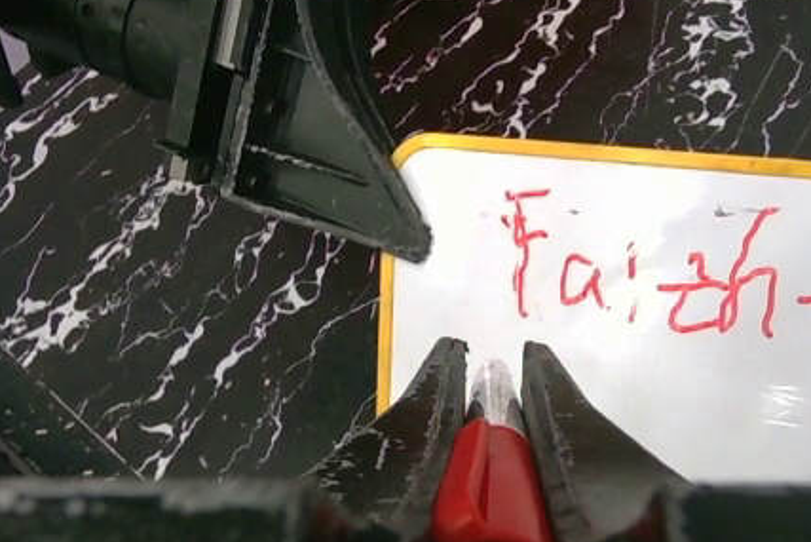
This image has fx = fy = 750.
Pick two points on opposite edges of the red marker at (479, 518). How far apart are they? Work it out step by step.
True size ≈ 1.2 cm
Edge pixels: (433, 518), (546, 518)
Size in pixels = 546 - 433 = 113 px
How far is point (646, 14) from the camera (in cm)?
51.5
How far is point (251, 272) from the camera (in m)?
0.467
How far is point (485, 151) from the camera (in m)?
0.284
